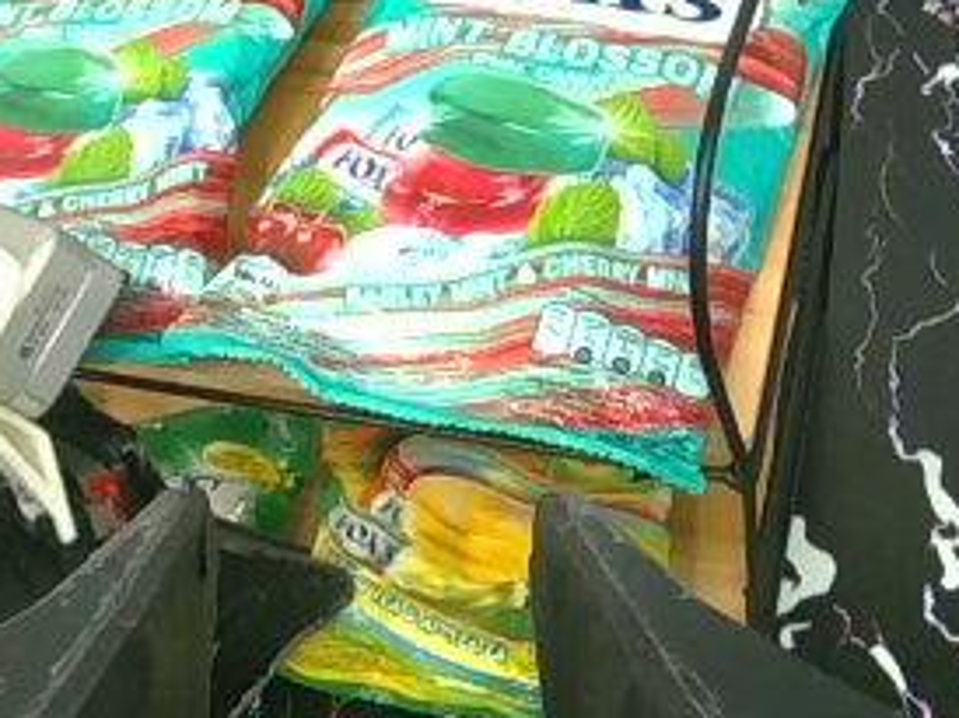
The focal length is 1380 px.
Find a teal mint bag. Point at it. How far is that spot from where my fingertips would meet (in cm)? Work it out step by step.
Where the fingertips would meet: pixel (358, 520), depth: about 14.9 cm
Teal mint bag: pixel (467, 246), depth: about 32.5 cm
Forward = object depth - fingertip depth = 32.5 - 14.9 = 17.6 cm
Right of the fingertips: about 2.4 cm
Down from the fingertips: about -4.2 cm
Straight-line distance = sqrt(forward^2 + right^2 + down^2) = sqrt(17.6^2 + 2.4^2 + (-4.2)^2) = 18.3 cm
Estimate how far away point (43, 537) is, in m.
0.333
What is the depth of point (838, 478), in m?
0.483
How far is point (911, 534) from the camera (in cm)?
46.5
